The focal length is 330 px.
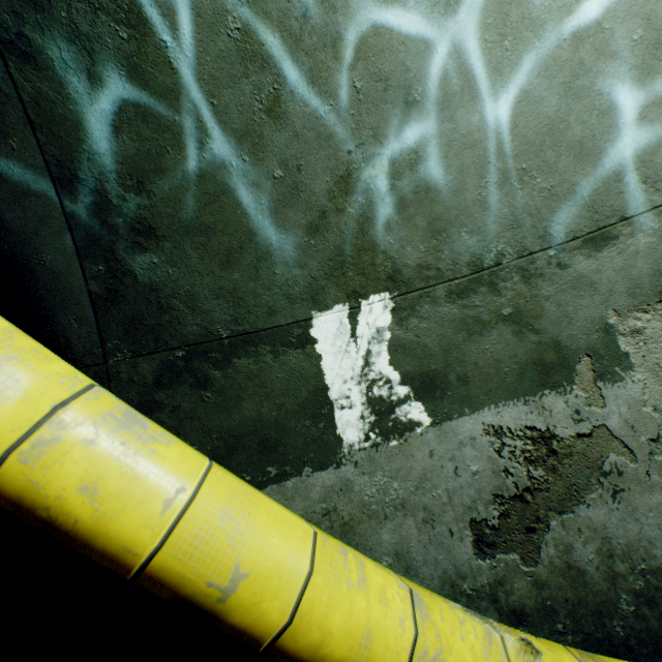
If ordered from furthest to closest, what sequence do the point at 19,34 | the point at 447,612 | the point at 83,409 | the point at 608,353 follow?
the point at 608,353 > the point at 19,34 > the point at 447,612 > the point at 83,409

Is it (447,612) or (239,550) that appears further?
(447,612)

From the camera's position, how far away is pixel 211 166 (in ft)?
6.48

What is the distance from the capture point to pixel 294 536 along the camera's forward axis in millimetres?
1192

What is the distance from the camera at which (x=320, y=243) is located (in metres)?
2.25

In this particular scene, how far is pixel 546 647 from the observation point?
4.90 ft

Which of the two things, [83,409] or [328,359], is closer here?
[83,409]

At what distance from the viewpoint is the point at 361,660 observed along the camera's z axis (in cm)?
111

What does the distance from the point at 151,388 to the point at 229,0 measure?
6.90 feet

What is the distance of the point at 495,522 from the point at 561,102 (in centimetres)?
261

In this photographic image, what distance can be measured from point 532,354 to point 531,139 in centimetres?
138

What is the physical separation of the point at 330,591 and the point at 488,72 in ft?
8.91

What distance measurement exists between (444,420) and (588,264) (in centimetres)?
140

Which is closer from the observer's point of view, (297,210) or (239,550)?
(239,550)

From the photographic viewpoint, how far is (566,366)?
2.17 m

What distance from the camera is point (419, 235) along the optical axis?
2.29m

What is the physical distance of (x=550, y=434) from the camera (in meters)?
2.14

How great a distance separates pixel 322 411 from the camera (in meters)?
2.20

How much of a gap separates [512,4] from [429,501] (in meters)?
2.90

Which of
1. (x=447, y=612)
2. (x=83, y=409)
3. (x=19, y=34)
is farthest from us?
(x=19, y=34)

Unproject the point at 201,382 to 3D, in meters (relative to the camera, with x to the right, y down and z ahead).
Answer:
(-0.83, 0.33, 2.12)

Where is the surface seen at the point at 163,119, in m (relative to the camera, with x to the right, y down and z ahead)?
(-0.91, -1.16, 1.81)

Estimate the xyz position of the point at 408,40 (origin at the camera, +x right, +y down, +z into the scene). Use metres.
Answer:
(0.43, -1.62, 1.85)
